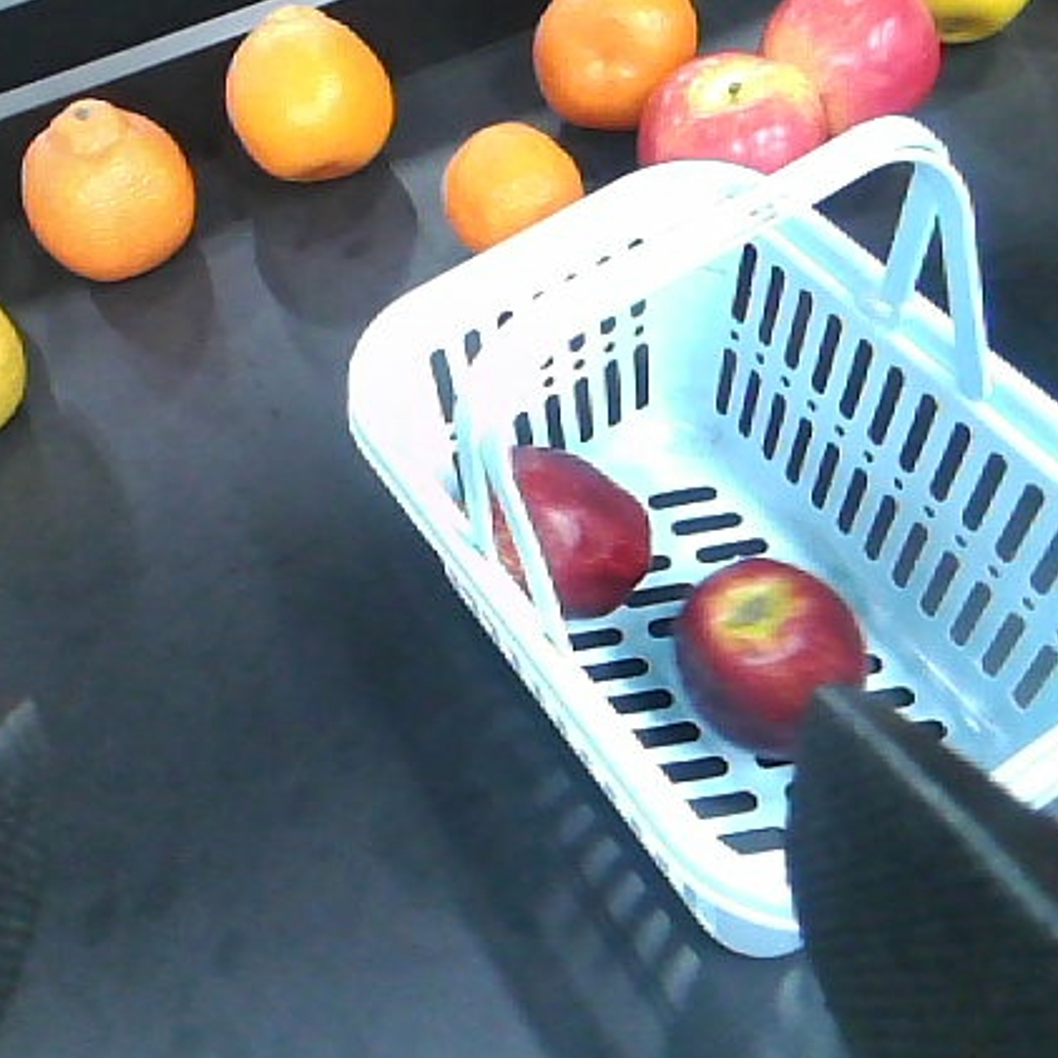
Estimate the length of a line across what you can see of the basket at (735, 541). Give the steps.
Actual size ≈ 19.5 cm
Edges: (527, 684), (1000, 361)
Size in the image = √((1000 − 527)² + (684 − 361)²) = 573 px
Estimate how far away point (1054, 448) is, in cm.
41.4
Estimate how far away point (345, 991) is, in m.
0.48
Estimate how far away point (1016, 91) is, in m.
0.72
